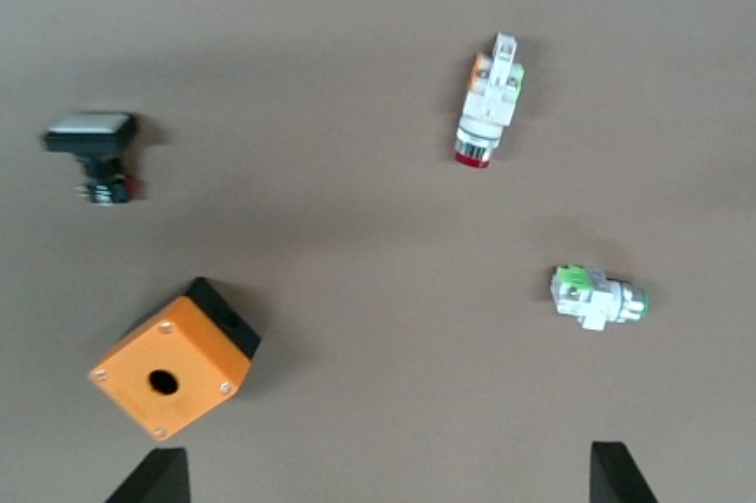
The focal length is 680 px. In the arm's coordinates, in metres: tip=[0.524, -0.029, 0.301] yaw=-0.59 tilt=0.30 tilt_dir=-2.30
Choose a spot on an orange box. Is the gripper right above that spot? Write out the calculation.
Orange box: pixel (174, 360)
Spot straight below the gripper: (439, 121)
Gap right in the picture ≈ -0.179 m
Gap up in the picture ≈ -0.145 m
Picture right, in the arm's axes = (cos(yaw), sin(yaw)) = (cos(-0.59), sin(-0.59)) = (0.831, -0.556)
Picture up, in the arm's axes = (-sin(yaw), cos(yaw)) = (0.556, 0.831)
Move = gap right × picture right + gap up × picture up = -0.179 × (0.831, -0.556) + (-0.145) × (0.556, 0.831) = (-0.229, -0.021) m
Target = tip + move = (0.524, -0.029) + (-0.229, -0.021) = (0.295, -0.050) m
Distance to move = √((-0.229)² + (-0.021)²) = 0.230 m
Lined up (within 0.02 m)? 0.230 ≥ 0.02, so no
